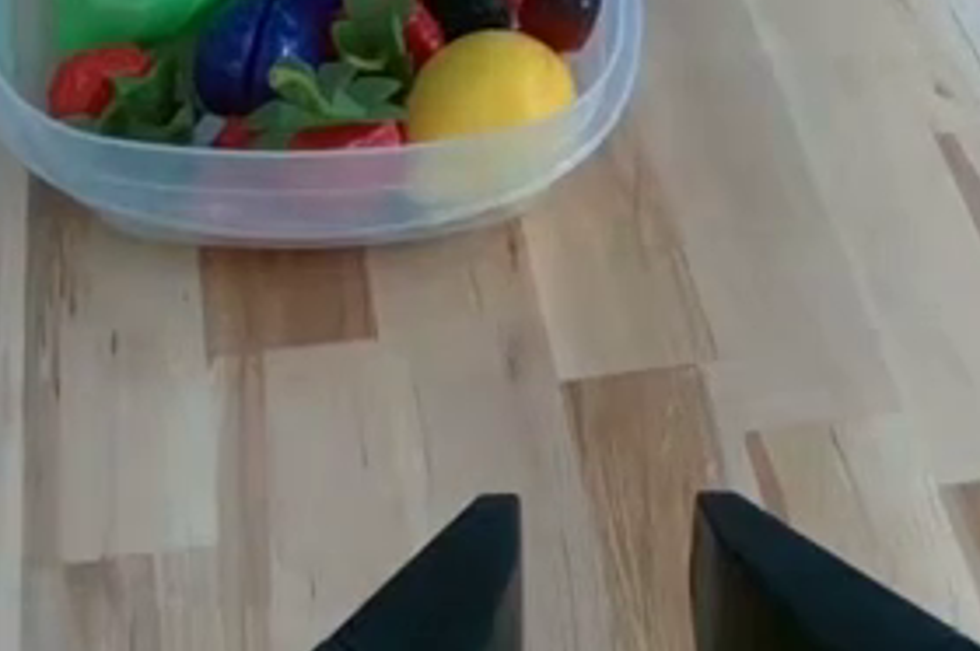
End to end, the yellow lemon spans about 4.0 cm.
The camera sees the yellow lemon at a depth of 28.2 cm.
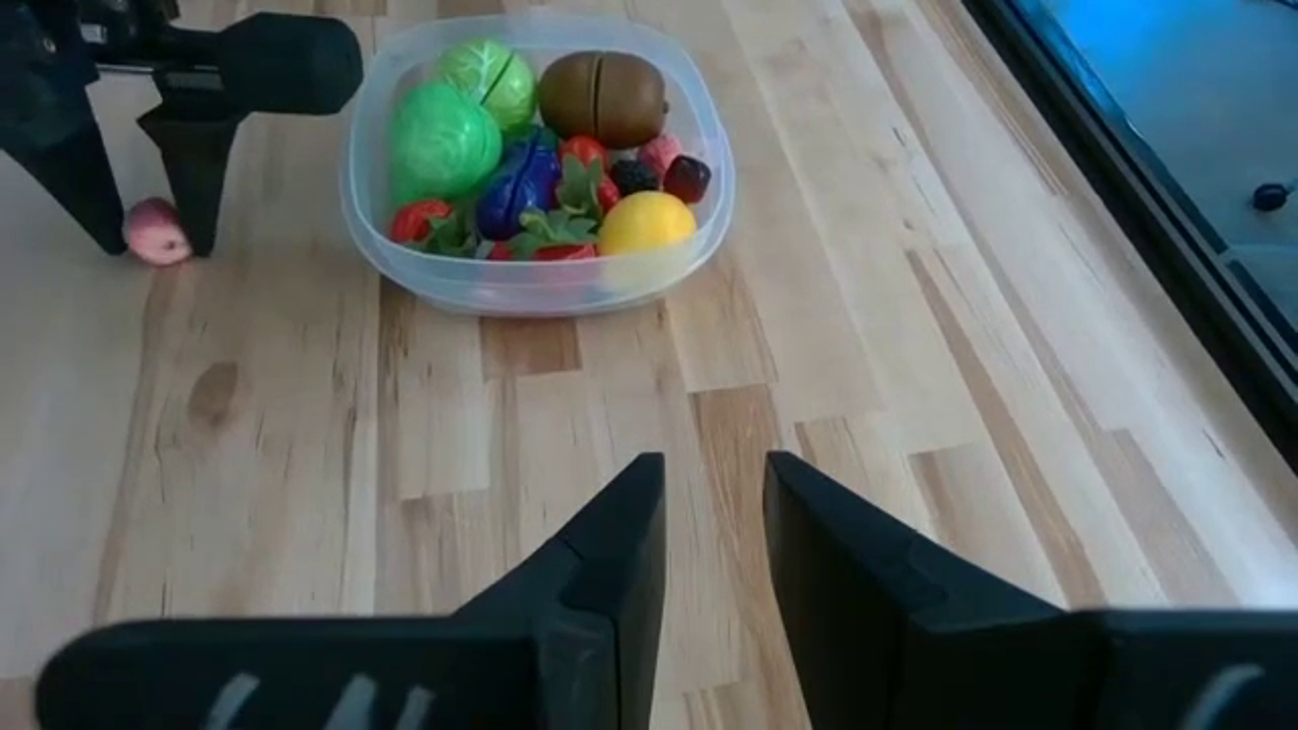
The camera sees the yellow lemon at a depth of 28.2 cm.
